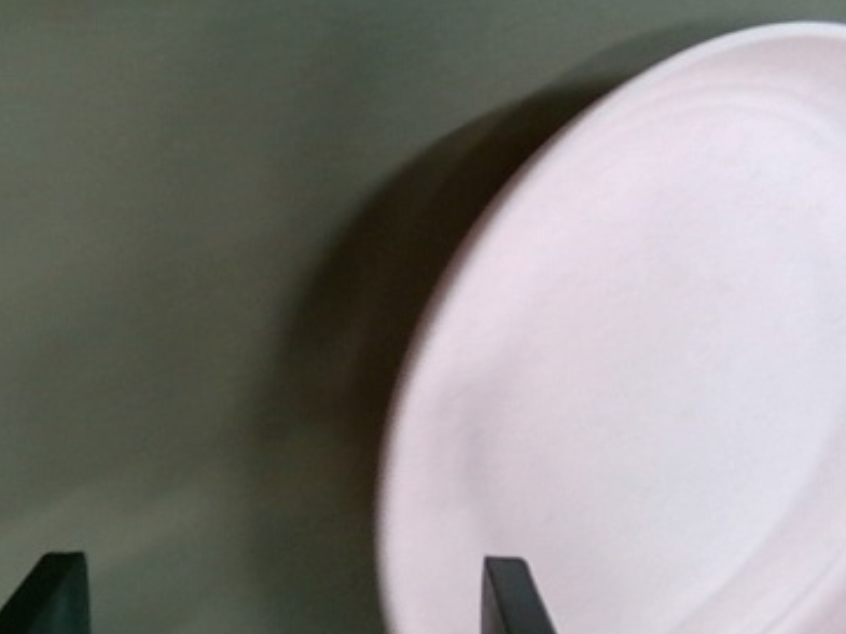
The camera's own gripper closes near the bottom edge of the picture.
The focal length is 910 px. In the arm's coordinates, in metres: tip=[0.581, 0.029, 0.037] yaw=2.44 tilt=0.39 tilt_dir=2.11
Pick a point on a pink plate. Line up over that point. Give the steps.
Pink plate: pixel (730, 394)
Spot straight below the gripper: (227, 534)
Offset right in the picture ~ 0.139 m
Offset up in the picture ~ 0.014 m
Picture right, in the arm's axes = (cos(yaw), sin(yaw)) = (cos(2.44), sin(2.44)) = (-0.764, 0.645)
Picture up, in the arm's axes = (-sin(yaw), cos(yaw)) = (-0.645, -0.764)
Move = offset right * picture right + offset up * picture up = 0.139 * (-0.764, 0.645) + 0.014 * (-0.645, -0.764) = (-0.115, 0.079) m
Goal = tip + move = (0.581, 0.029) + (-0.115, 0.079) = (0.466, 0.108) m
Length of the move = sqrt((-0.115)**2 + 0.079**2) = 0.140 m
Lined up already (within 0.02 m)? 0.140 >= 0.02, so no
